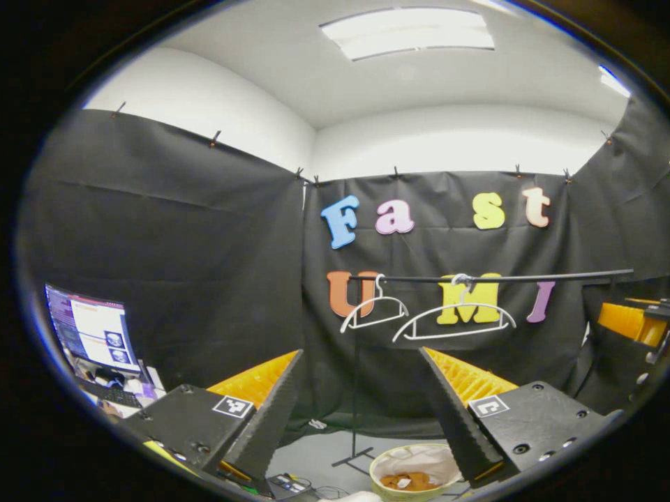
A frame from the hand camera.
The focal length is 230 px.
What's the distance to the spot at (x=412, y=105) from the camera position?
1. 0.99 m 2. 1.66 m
2
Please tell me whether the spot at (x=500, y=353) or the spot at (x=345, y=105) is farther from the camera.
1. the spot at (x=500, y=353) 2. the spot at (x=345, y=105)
2
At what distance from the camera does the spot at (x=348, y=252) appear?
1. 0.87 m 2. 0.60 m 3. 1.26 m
3
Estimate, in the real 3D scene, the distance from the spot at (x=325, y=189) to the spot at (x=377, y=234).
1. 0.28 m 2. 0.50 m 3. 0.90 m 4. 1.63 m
2
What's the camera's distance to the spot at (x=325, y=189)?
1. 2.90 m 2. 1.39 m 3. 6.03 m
2
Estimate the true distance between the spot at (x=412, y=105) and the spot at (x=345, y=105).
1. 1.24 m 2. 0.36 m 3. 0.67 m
3
